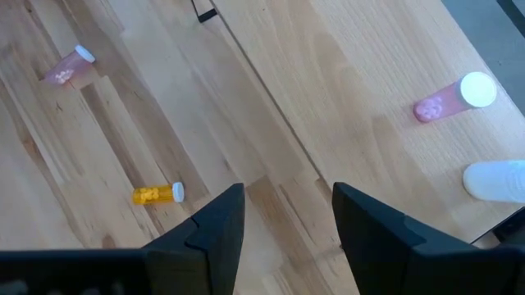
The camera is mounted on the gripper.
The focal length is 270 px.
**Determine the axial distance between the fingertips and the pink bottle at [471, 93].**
Approx. 9.2cm.

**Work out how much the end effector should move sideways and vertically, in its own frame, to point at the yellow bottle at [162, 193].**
It's 15.4cm to the left and 12.9cm down in the gripper's frame.

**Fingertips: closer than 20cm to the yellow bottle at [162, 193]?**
No.

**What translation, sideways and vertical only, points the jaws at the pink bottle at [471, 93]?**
Jog 13.2cm to the right and 2.6cm up.

